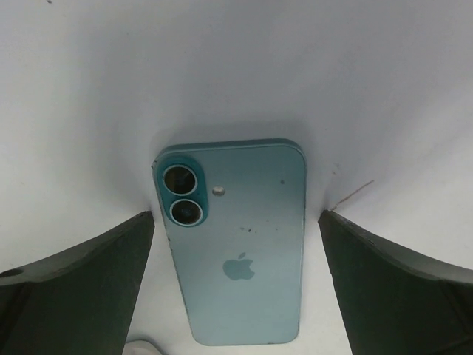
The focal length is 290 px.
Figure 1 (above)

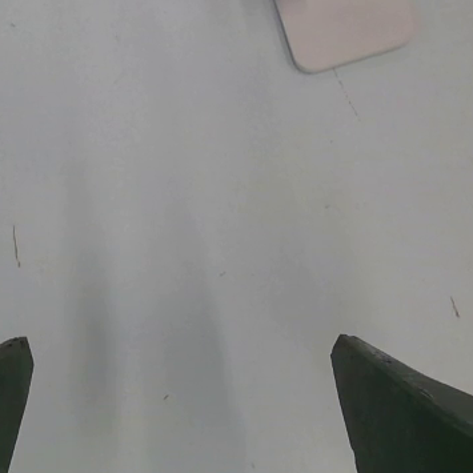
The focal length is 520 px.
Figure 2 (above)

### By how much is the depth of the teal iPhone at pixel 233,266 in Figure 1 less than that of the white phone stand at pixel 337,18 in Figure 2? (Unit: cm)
11.6 cm

